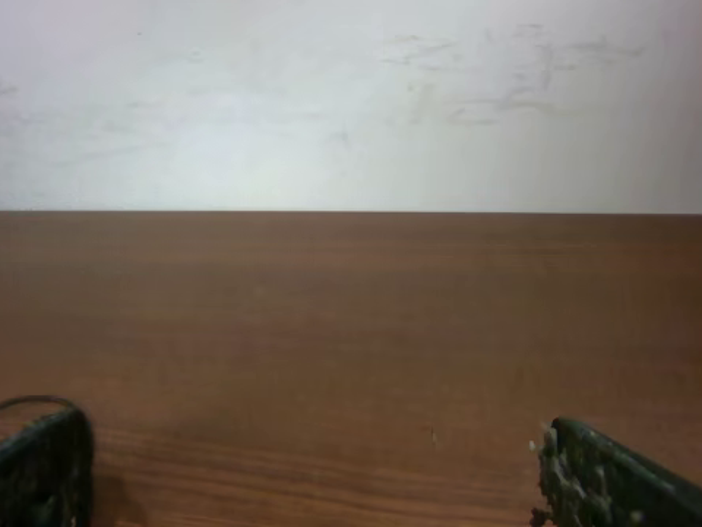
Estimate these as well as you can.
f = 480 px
Find the depth of the surface at (395, 237).
Answer:
56.0 centimetres.
I wonder if the surface at (127, 32) is further away from the camera than the surface at (79, 221). (yes/no)
Answer:
No.
Give me the direct distance from the surface at (79, 221) to the surface at (127, 32).
Answer:
26.0 centimetres.
How big is the depth gap between the surface at (274, 110) and the surface at (448, 278)?
Answer:
10.0 centimetres.
